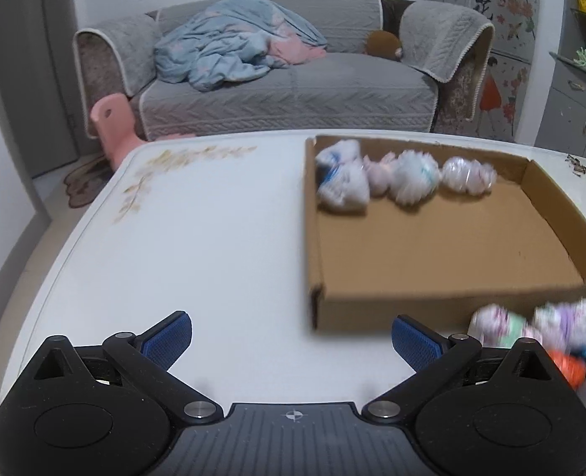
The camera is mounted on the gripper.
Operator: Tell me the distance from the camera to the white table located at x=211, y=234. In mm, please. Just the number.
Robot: 317
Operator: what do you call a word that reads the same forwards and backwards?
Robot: A palindrome
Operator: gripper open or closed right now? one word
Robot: Open
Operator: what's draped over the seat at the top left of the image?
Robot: It's a crumpled light blue blanket or piece of fabric with a bit of pink.
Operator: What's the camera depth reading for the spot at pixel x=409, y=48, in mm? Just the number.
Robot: 1192
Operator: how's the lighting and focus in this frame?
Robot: The scene is brightly lit and reasonably clear, with some soft reflections on the tabletop.
